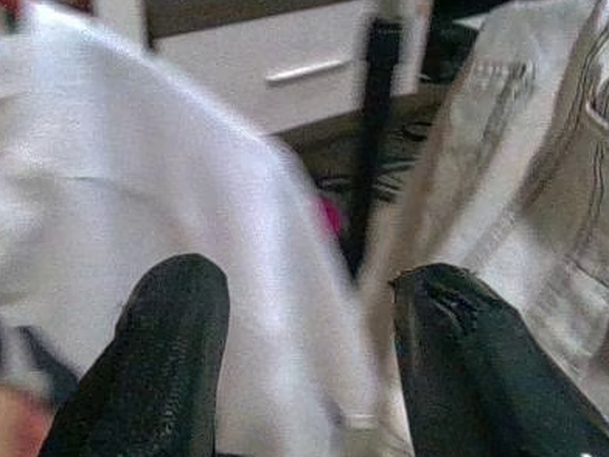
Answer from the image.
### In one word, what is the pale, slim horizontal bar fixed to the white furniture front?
Handle

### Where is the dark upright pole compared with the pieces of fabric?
The dark pole is between the white fabric on the left and the beige fabric on the right.

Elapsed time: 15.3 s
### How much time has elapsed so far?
The elapsed time is 15.3 s.

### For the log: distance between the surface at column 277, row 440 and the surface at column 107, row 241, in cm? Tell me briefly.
Around 12.6 cm.

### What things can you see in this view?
I can see white and beige fabric garments, two black gripper fingers, a dark upright pole, cables on the floor and a white-fronted piece of furniture with a handle.

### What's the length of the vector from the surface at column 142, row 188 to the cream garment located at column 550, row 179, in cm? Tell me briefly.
About 19.3 cm, straight-line.

